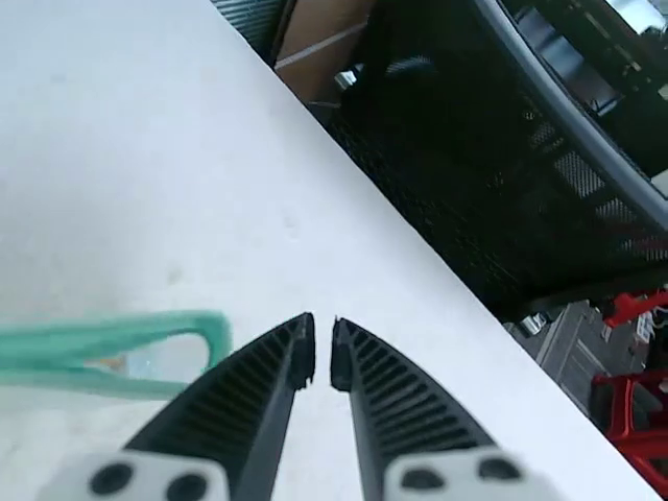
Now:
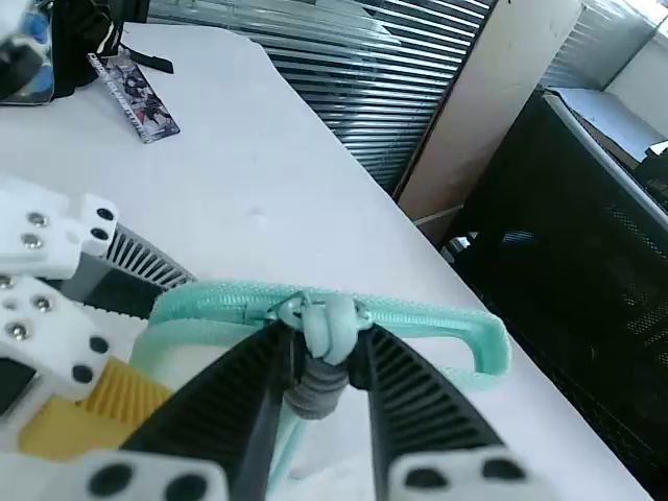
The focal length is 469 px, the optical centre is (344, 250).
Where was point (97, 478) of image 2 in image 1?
on the gripper
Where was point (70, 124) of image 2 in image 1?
out of view
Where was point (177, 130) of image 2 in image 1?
out of view
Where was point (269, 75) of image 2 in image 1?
out of view
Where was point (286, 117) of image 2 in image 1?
out of view
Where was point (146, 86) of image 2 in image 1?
out of view
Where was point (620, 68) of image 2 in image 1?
out of view
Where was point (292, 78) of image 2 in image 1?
out of view
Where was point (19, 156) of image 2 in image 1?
out of view
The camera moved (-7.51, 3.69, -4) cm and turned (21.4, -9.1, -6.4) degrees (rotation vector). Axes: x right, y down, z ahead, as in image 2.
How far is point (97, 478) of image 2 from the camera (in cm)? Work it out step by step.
Same point in image 1: it moves with the camera, so can't triangulate
Depth by eye ≈ 7.3 cm
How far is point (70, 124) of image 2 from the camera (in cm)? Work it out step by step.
Same point in image 1: out of view, so can't triangulate
Depth by eye ≈ 45.5 cm
